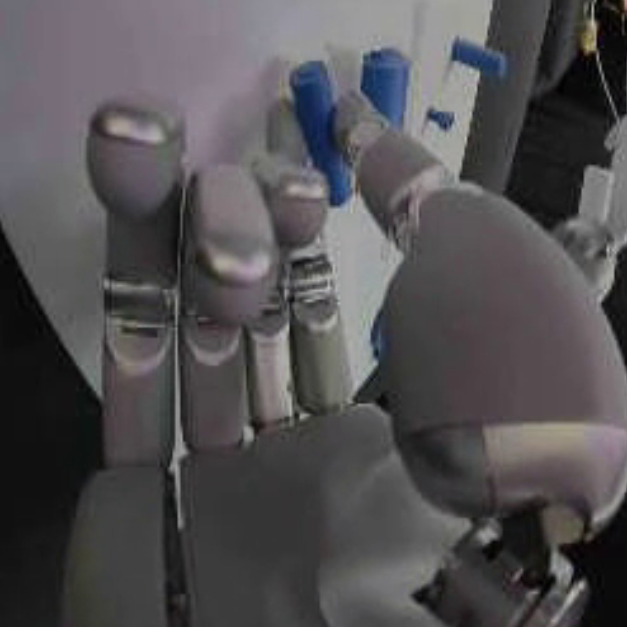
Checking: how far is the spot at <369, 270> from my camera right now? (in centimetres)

Somewhere near 27.8 centimetres.

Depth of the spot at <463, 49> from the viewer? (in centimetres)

I'd say 19.8 centimetres.

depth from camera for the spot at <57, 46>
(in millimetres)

I'd estimate 67 millimetres.

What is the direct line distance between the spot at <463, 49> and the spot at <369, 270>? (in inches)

My estimate is 6.3 inches.

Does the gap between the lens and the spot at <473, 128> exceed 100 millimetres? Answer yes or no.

yes

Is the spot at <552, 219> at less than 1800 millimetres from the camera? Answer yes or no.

yes

